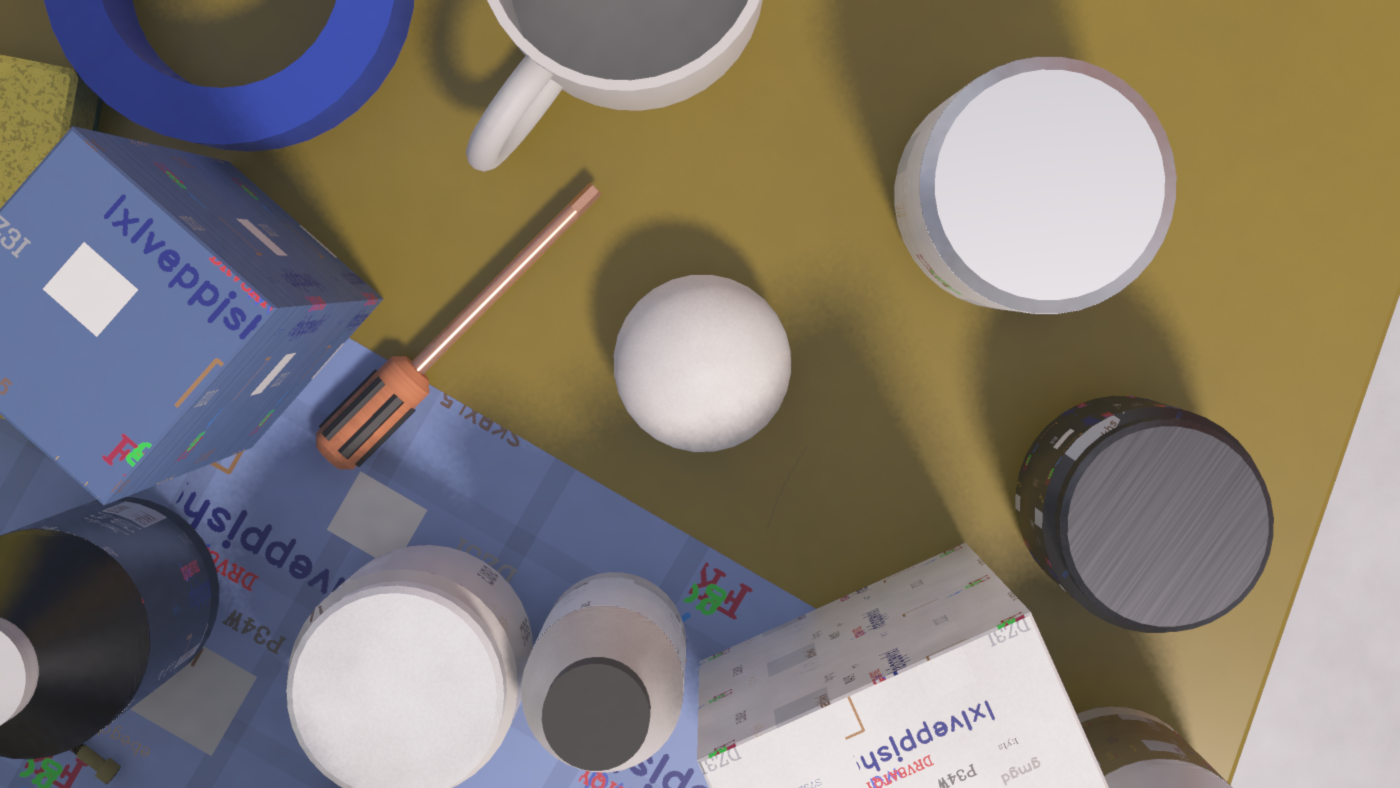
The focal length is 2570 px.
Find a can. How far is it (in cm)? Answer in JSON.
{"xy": [1037, 187], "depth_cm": 73.7}
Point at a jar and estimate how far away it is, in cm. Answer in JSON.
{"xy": [409, 671], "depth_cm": 76.0}
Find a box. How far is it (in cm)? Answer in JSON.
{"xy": [158, 311], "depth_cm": 64.0}
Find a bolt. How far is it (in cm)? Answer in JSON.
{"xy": [97, 763], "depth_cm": 85.1}
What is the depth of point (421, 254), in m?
0.849
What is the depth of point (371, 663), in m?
0.760
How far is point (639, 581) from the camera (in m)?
0.841
